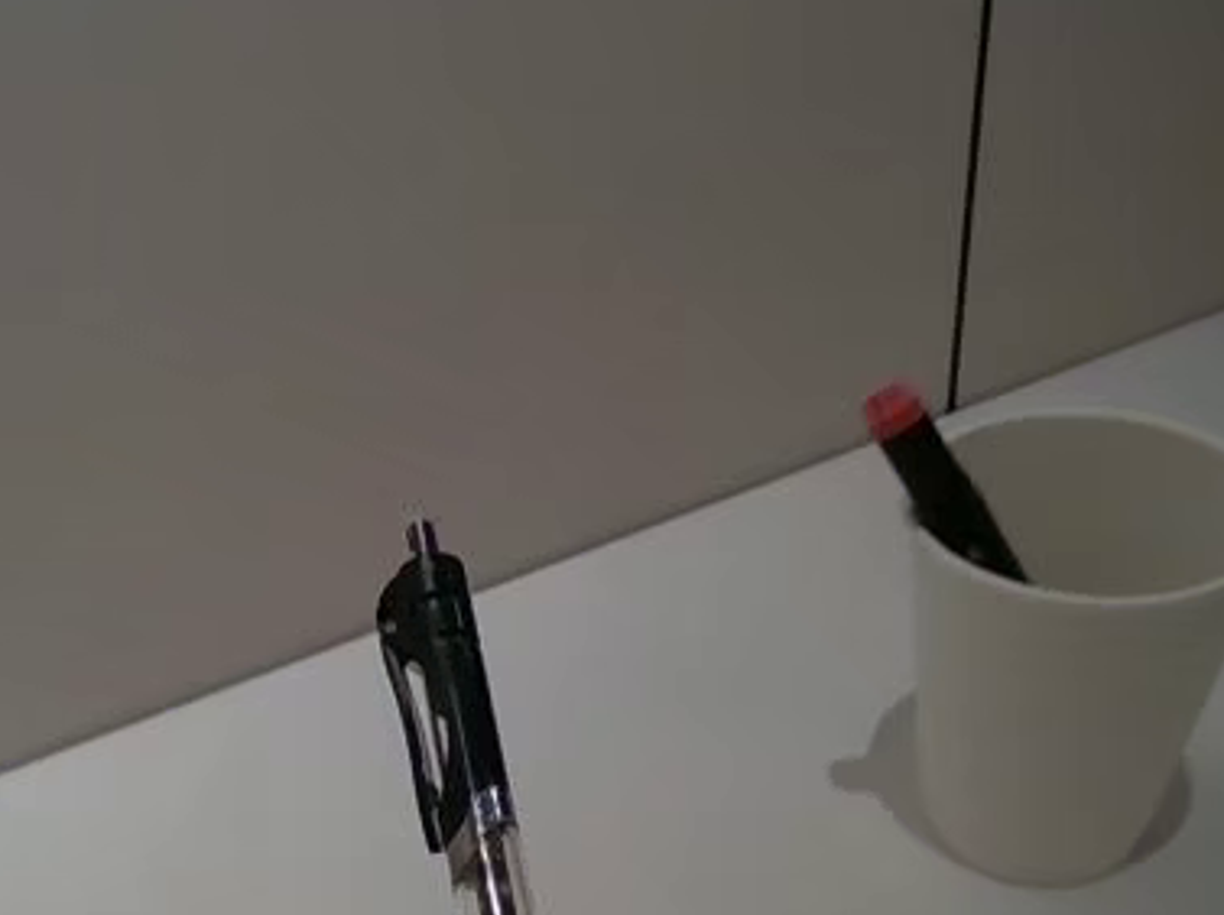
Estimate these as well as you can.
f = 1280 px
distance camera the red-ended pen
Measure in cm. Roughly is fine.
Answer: roughly 31 centimeters
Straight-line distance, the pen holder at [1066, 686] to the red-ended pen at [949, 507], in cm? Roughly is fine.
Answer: roughly 5 centimeters
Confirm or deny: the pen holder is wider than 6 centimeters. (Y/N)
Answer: Y
